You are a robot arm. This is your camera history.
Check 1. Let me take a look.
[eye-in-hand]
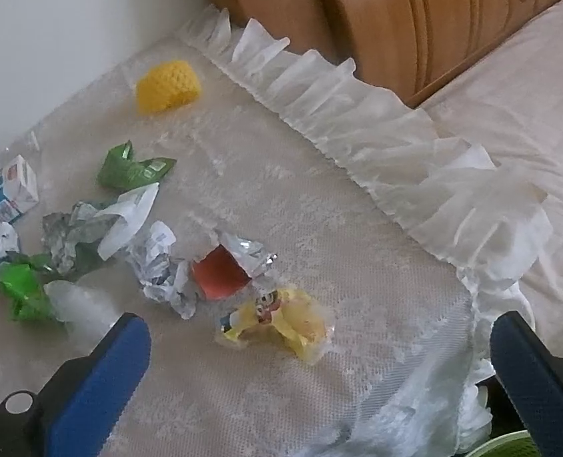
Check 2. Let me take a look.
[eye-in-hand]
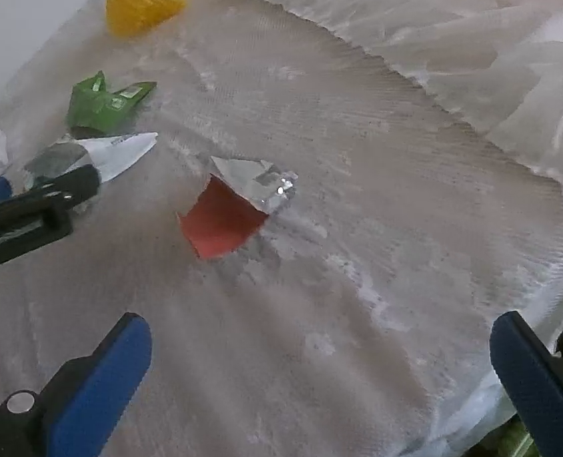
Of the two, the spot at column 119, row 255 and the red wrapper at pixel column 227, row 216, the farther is the spot at column 119, row 255.
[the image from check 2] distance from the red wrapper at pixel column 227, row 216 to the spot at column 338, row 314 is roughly 7 cm
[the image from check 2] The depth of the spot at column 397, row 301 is 17 cm.
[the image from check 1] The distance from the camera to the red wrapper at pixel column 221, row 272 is 30 cm.
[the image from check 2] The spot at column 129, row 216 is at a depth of 25 cm.
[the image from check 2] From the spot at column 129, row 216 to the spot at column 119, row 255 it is 3 cm.
